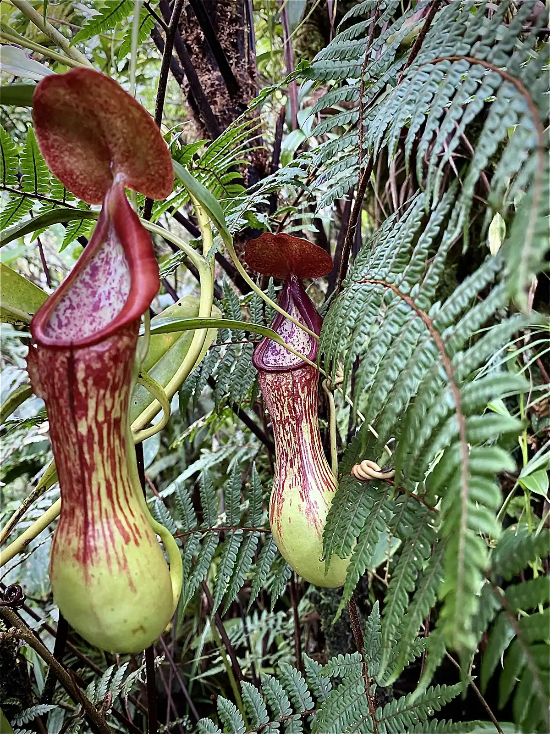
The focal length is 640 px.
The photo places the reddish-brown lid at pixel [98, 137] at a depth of 208 mm.
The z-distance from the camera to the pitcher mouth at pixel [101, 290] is 216 mm.
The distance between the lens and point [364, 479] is 254 mm.
